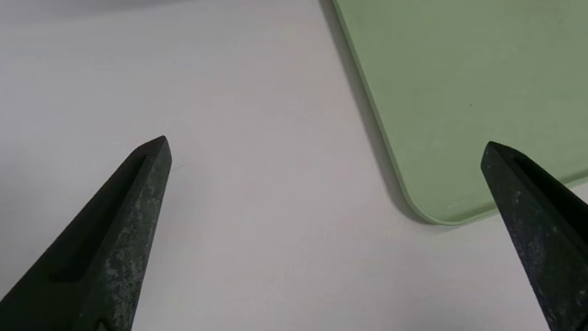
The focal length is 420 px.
### I want to know how far the point at x=349, y=318 is from the camera. (Unit: cm)
27.9 cm

### Checking: how far is the point at x=410, y=241 from the point at x=535, y=182 in cm?
20.4 cm

### Given the point at x=372, y=266 and the point at x=542, y=115, return the one closer to the camera.
The point at x=372, y=266

### Give an estimate of the distance between the point at x=30, y=126 and the point at x=321, y=291. (Unit: cm)
22.4 cm

### Find the distance between the point at x=542, y=115 and the point at x=372, y=266. (Unit: cm)
19.7 cm

